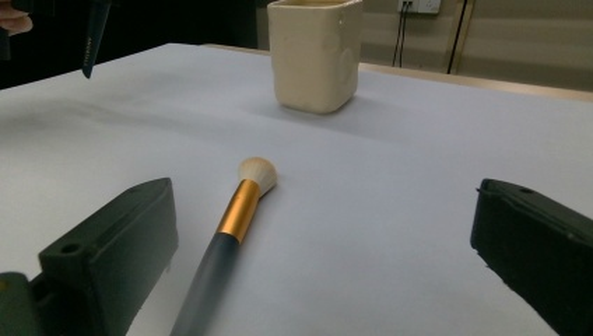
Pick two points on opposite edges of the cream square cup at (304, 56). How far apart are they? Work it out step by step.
Physical size ≈ 9.5 cm
Edge pixels: (272, 56), (358, 56)
Size in the image = 358 − 272 = 86 px
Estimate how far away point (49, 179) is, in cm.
26.2
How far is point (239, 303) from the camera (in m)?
0.160
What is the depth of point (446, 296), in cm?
15.7
